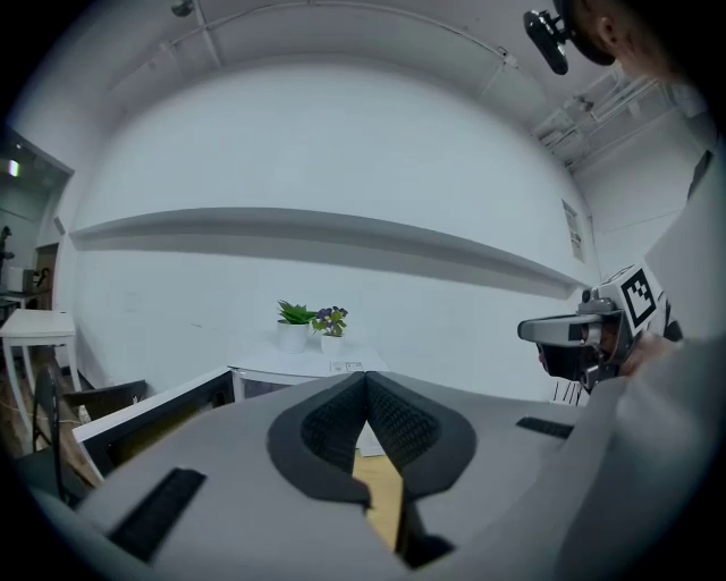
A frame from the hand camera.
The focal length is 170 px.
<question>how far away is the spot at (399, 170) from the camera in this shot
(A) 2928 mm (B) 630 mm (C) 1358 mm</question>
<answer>(B) 630 mm</answer>
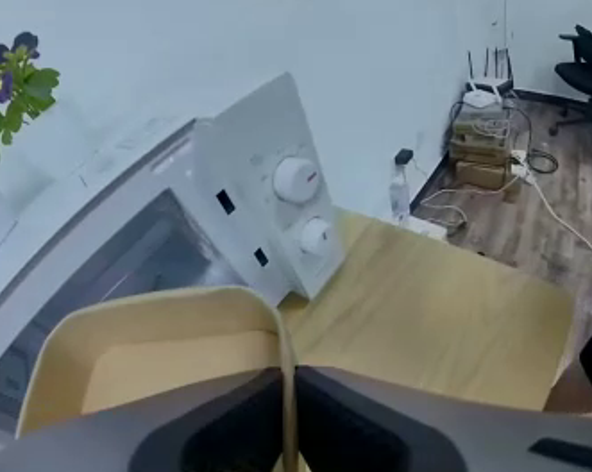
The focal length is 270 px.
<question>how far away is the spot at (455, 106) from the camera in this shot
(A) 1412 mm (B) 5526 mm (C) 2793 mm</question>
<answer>(A) 1412 mm</answer>
